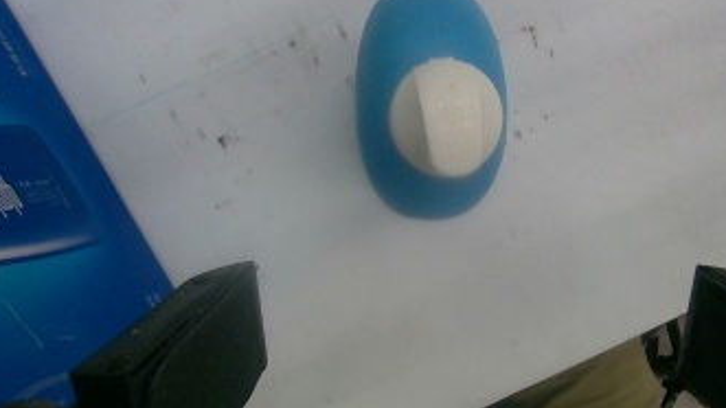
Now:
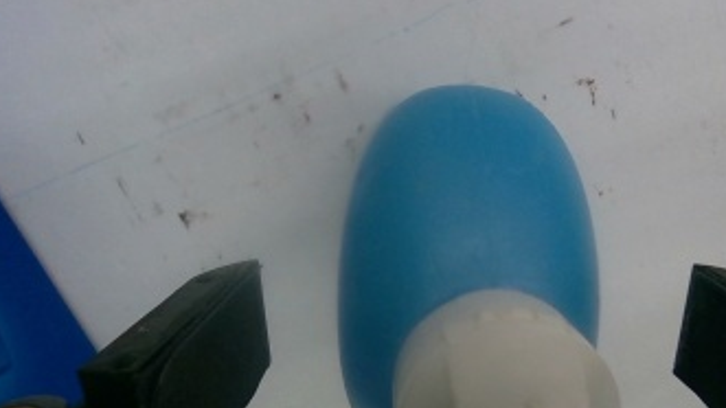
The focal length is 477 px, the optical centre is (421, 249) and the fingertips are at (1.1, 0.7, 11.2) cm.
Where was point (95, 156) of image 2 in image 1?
[153, 93]
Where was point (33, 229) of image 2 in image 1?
[106, 152]
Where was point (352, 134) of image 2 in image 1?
[350, 73]
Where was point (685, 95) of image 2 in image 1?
[606, 38]
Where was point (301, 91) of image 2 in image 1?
[311, 39]
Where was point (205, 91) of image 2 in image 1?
[237, 40]
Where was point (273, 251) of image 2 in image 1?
[291, 167]
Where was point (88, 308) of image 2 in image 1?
[148, 217]
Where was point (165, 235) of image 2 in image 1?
[207, 156]
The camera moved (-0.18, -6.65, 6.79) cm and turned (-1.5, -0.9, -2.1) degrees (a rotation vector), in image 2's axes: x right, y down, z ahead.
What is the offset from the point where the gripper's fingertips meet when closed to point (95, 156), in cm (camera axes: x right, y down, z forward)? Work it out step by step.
In image 1: (153, 93)
Lens distortion: small
Without the rotation = (153, 93) rotated by (1.5, 0.9, 2.1) degrees = (166, 71)
Disparity in y = 71 - 156 = -85 px
Pixels from centre = 71 - 249 = -178 px
Depth = (focal length × move down - pixels from centre × move ahead) / disparity = (477 × (-6.65) - (-178) × 6.79) / (-85) = (-3172.05 - (-1208.62)) / (-85) = -1963.43 / (-85) = 23.1 cm
Right of the camera ≈ -16.0 cm
Down from the camera ≈ -4.5 cm
From the fingertips = (right, down, depth) - fingertips = (-16.0, -4.5, 23.1) - (1.1, 0.7, 11.2) = (-17.1, -5.2, 11.9) cm
Between the fingers? no
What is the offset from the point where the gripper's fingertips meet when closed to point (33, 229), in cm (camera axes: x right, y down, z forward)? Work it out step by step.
In image 1: (106, 152)
Lens distortion: small
Without the rotation = (106, 152) rotated by (1.5, 0.9, 2.1) degrees = (119, 129)
Disparity in y = 129 - 229 = -100 px
Pixels from centre = 129 - 249 = -120 px
Depth = (focal length × move down - pixels from centre × move ahead) / disparity = (477 × (-6.65) - (-120) × 6.79) / (-100) = (-3172.05 - (-814.8)) / (-100) = -2357.25 / (-100) = 23.6 cm
Right of the camera ≈ -19.4 cm
Down from the camera ≈ -1.0 cm
From the fingertips = (right, down, depth) - fingertips = (-19.4, -1.0, 23.6) - (1.1, 0.7, 11.2) = (-20.5, -1.7, 12.4) cm
Between the fingers? no
